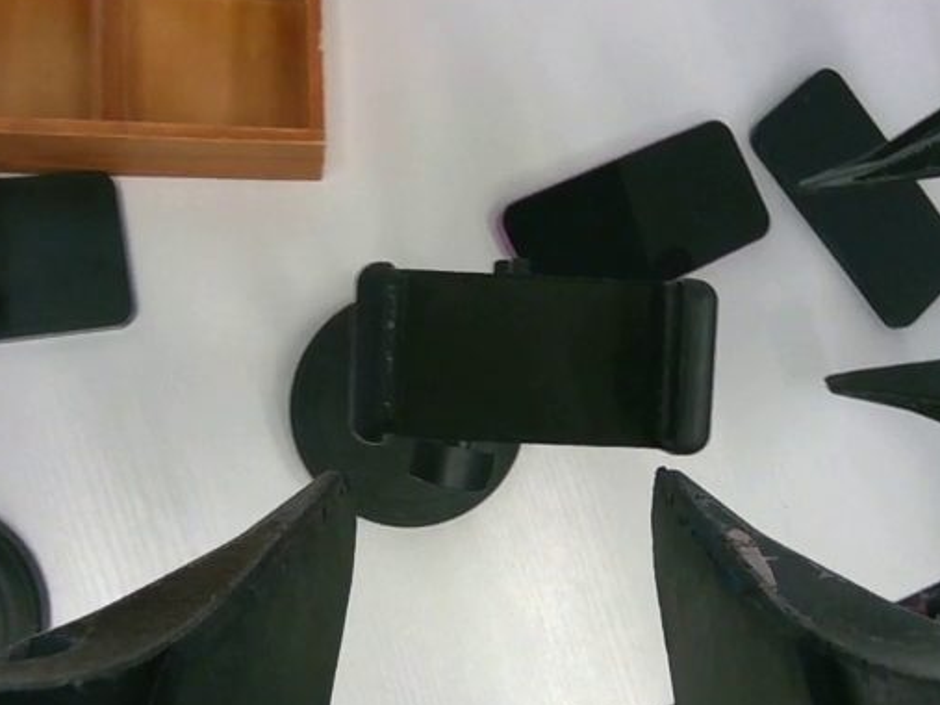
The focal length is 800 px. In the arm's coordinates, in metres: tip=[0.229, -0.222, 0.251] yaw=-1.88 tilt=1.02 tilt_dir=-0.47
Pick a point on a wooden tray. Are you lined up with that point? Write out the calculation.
Wooden tray: pixel (49, 56)
Spot straight below the gripper: (373, 490)
Error right in the picture ≈ -0.148 m
Error up in the picture ≈ 0.192 m
Picture right, in the arm's axes = (cos(yaw), sin(yaw)) = (cos(-1.88), sin(-1.88)) = (-0.304, -0.953)
Picture up, in the arm's axes = (-sin(yaw), cos(yaw)) = (0.953, -0.304)
Move = error right × picture right + error up × picture up = -0.148 × (-0.304, -0.953) + 0.192 × (0.953, -0.304) = (0.228, 0.083) m
Target = tip + move = (0.229, -0.222) + (0.228, 0.083) = (0.457, -0.139) m
Length of the move = √(0.228² + 0.083²) = 0.243 m
Lined up (within 0.02 m)? 0.243 ≥ 0.02, so no
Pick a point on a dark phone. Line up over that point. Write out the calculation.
Dark phone: pixel (877, 223)
Spot straight below the gripper: (373, 490)
Error right in the picture ≈ 0.283 m
Error up in the picture ≈ 0.150 m
Picture right, in the arm's axes = (cos(yaw), sin(yaw)) = (cos(-1.88), sin(-1.88)) = (-0.304, -0.953)
Picture up, in the arm's axes = (-sin(yaw), cos(yaw)) = (0.953, -0.304)
Move = error right × picture right + error up × picture up = 0.283 × (-0.304, -0.953) + 0.150 × (0.953, -0.304) = (0.057, -0.315) m
Target = tip + move = (0.229, -0.222) + (0.057, -0.315) = (0.286, -0.537) m
Length of the move = √(0.057² + (-0.315)²) = 0.320 m
Lined up before moving (within 0.02 m)? 0.320 ≥ 0.02, so no
